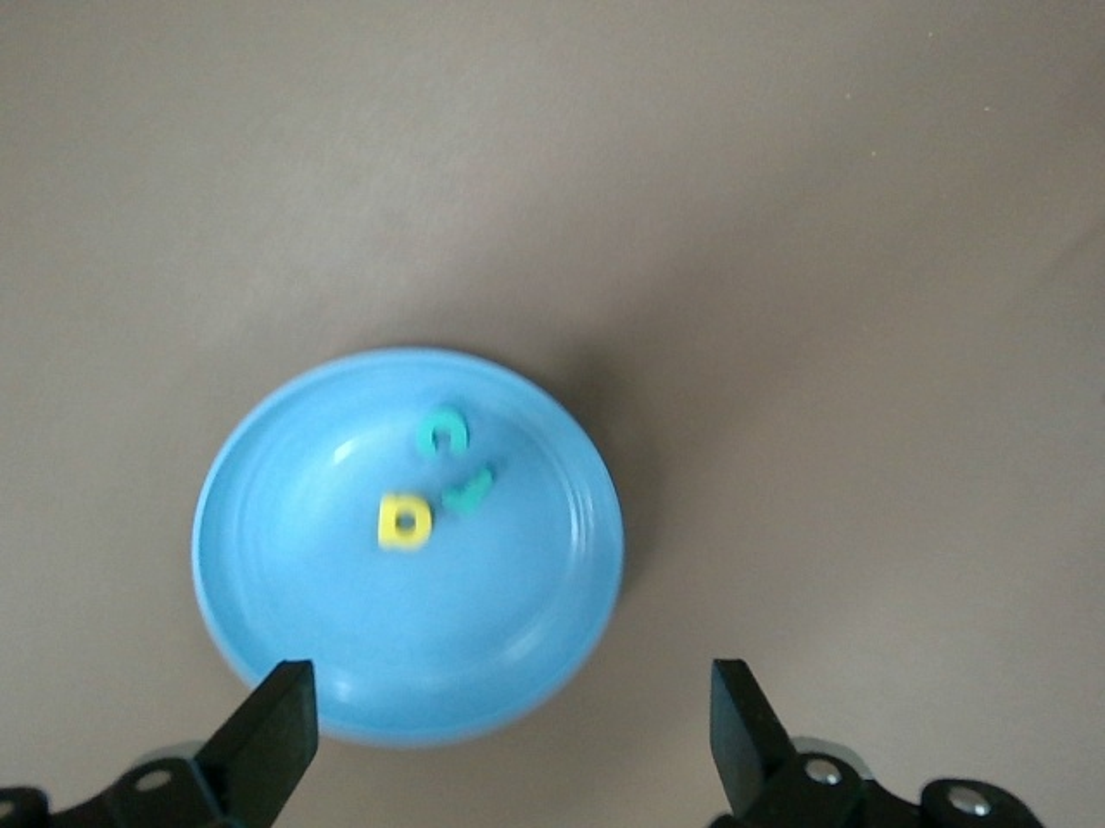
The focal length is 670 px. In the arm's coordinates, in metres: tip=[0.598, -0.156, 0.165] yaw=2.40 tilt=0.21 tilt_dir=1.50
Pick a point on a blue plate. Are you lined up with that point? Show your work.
Blue plate: at (296, 585)
Going straight down, the gripper lands at: (489, 464)
Error right in the image ≈ -0.096 m
Error up in the image ≈ -0.053 m
Image right, in the arm's axes = (cos(yaw), sin(yaw)) = (cos(2.40), sin(2.40)) = (-0.737, 0.675)
Image up, in the arm's axes = (-sin(yaw), cos(yaw)) = (-0.675, -0.737)
Move = error right × image right + error up × image up = -0.096 × (-0.737, 0.675) + (-0.053) × (-0.675, -0.737) = (0.107, -0.026) m
Target = tip + move = (0.598, -0.156) + (0.107, -0.026) = (0.705, -0.182) m
Length of the move = √(0.107² + (-0.026)²) = 0.110 m
Lined up (within 0.02 m)? 0.110 ≥ 0.02, so no
